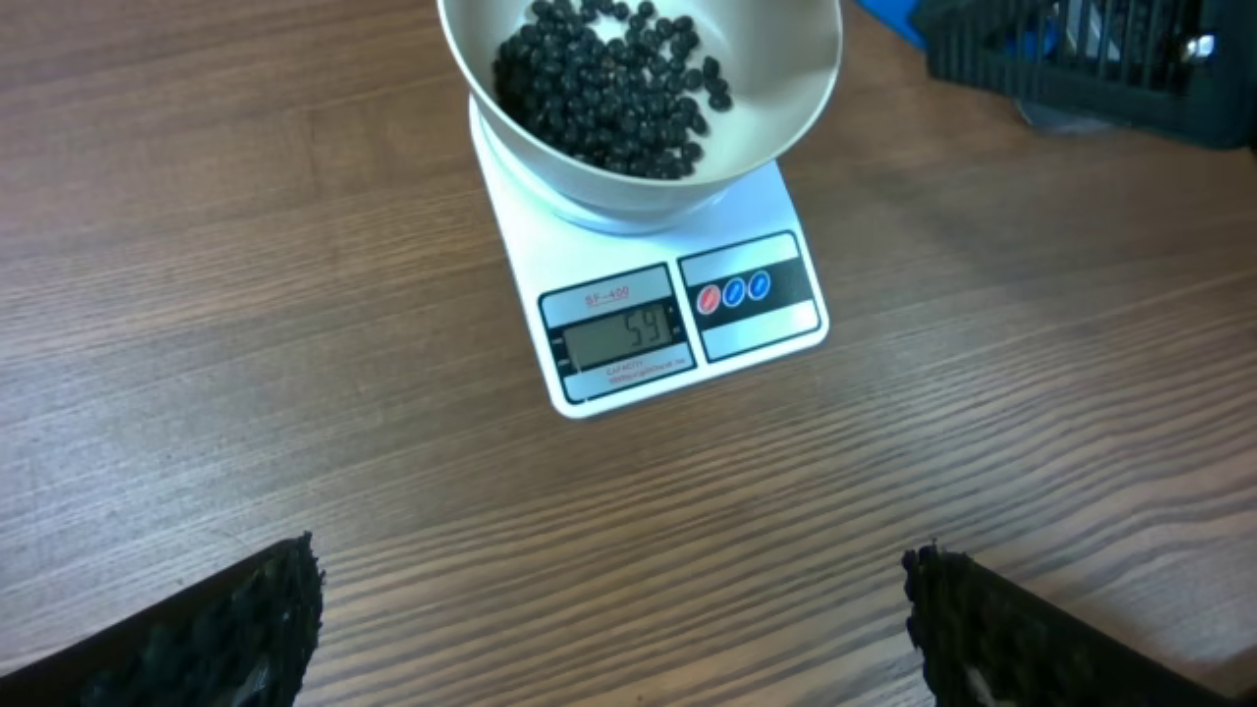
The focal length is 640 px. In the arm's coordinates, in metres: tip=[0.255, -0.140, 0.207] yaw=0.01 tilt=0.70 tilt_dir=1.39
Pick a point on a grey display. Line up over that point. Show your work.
Grey display: pixel (621, 336)
Going straight down, the gripper lands at: (554, 525)
Error right in the picture ≈ 0.029 m
Error up in the picture ≈ 0.091 m
Picture right, in the arm's axes = (cos(yaw), sin(yaw)) = (cos(0.01), sin(0.01)) = (1.000, 0.010)
Picture up, in the arm's axes = (-sin(yaw), cos(yaw)) = (-0.010, 1.000)
Move = error right · picture right + error up · picture up = 0.029 · (1.000, 0.010) + 0.091 · (-0.010, 1.000) = (0.028, 0.091) m
Target = tip + move = (0.255, -0.140) + (0.028, 0.091) = (0.283, -0.049) m
Length of the move = √(0.028² + 0.091²) = 0.095 m
Lined up to begin with (within 0.02 m)? 0.095 ≥ 0.02, so no
